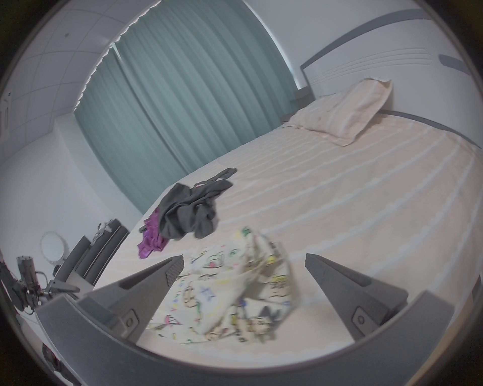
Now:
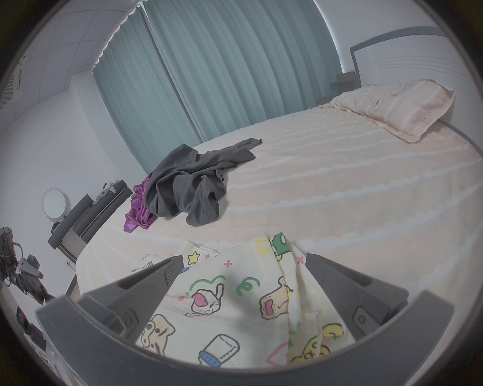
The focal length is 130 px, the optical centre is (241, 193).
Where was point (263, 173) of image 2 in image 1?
[239, 195]
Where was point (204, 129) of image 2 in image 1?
[187, 162]
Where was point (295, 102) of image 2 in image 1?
[262, 124]
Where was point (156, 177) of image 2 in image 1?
[164, 210]
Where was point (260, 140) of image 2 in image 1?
[235, 169]
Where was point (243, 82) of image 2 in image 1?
[214, 115]
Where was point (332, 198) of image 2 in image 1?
[278, 203]
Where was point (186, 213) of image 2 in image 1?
[192, 232]
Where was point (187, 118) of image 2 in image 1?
[169, 153]
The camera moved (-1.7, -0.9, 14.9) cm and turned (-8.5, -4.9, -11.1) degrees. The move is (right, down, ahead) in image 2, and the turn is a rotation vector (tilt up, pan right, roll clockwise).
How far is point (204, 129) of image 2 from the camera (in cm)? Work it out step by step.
In image 1: (187, 162)
Lens distortion: too large to triangulate
Depth ≈ 148.7 cm
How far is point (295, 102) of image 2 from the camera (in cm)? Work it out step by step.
In image 1: (262, 124)
Lens distortion: too large to triangulate
Depth ≈ 111.3 cm
